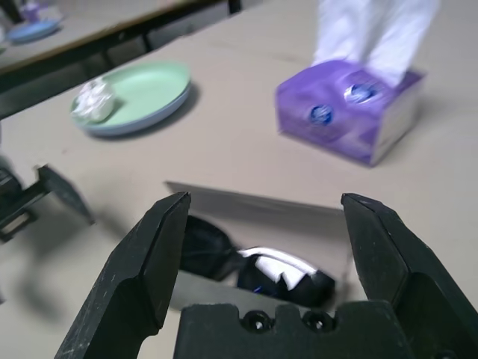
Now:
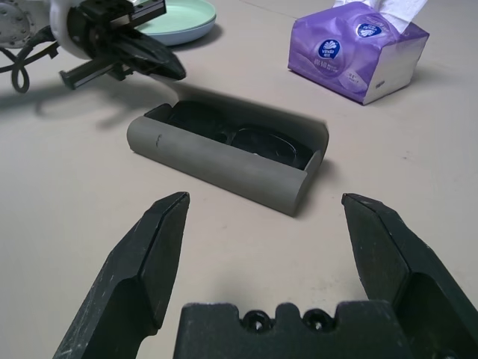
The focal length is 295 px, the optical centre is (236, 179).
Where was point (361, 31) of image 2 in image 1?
[352, 96]
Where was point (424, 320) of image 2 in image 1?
on the gripper
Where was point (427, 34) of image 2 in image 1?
[424, 75]
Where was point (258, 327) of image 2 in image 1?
on the gripper
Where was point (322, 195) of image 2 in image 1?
hidden
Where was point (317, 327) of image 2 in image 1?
on the gripper
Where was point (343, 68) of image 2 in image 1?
[340, 134]
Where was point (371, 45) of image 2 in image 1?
[368, 112]
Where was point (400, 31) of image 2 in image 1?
[395, 84]
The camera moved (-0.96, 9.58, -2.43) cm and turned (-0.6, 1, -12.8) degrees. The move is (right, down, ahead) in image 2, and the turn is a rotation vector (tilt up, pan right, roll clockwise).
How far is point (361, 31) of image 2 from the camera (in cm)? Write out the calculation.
In image 1: (352, 96)
Lens distortion: small
Corrected for the turn = (352, 96) rotated by (0.6, -1, 12.8) degrees = (362, 120)
Parallax in y = 120 − 31 = 89 px
Pixels from centre = 120 − 179 = -59 px
Depth = (focal length × move down − pixels from centre × move ahead) ÷ parallax = (295 × 9.58 − (-59) × (-2.43)) ÷ 89 = (2826.1 − 143.37) ÷ 89 = 2682.73 ÷ 89 = 30.1 cm
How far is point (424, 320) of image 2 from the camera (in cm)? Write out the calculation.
In image 1: it moves with the camera, so can't triangulate
Depth ≈ 7.5 cm
